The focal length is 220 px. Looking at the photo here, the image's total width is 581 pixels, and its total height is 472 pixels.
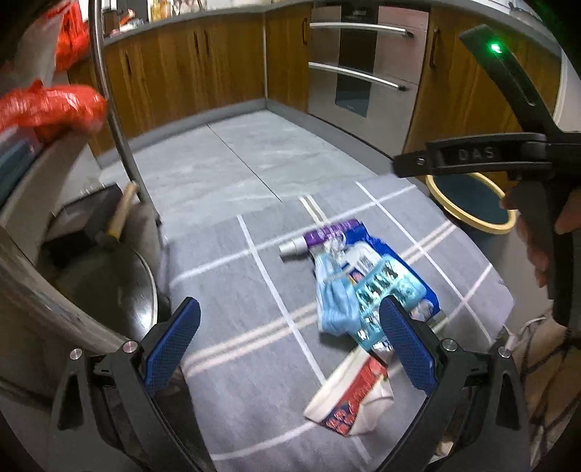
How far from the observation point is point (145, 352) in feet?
0.206

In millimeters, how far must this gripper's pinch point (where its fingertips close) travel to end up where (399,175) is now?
125

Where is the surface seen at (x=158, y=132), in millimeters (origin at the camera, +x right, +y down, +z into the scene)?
(-797, -650, 1091)

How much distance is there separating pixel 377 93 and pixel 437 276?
0.705m

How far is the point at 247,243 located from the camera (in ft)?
1.092

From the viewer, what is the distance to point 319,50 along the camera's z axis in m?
0.743

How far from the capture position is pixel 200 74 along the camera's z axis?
0.981 m

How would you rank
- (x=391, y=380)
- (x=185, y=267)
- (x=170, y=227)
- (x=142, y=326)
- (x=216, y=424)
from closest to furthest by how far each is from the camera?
(x=216, y=424) → (x=391, y=380) → (x=142, y=326) → (x=185, y=267) → (x=170, y=227)

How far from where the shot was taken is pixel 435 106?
1.601ft

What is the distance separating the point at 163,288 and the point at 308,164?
2.501ft

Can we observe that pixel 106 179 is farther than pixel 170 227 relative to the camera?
Yes

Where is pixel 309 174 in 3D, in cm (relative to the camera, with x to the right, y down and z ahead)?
(8.4, -25.3, 85.7)

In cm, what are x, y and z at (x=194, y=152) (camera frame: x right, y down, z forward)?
(-47.9, -43.8, 100.9)

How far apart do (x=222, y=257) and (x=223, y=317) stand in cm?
9.3

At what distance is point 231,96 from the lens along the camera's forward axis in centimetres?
119.7

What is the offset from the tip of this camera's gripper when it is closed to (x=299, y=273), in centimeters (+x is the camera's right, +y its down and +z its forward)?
(1.6, 1.4, 17.0)

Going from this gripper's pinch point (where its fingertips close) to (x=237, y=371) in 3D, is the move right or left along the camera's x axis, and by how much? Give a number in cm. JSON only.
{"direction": "left", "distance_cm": 5.6}

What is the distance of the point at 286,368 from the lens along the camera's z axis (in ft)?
0.711

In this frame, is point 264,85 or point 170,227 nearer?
point 170,227

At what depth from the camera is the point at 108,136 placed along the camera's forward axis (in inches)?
35.23

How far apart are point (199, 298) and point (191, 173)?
77.2 cm

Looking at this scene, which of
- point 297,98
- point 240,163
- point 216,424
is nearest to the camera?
point 216,424

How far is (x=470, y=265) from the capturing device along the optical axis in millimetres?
297

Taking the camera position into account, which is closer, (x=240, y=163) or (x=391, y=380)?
(x=391, y=380)

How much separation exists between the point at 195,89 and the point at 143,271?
4.055 feet

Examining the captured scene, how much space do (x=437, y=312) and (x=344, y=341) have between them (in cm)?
11.9

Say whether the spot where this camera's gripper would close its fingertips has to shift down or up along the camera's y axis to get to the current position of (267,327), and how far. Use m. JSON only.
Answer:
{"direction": "down", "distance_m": 0.072}
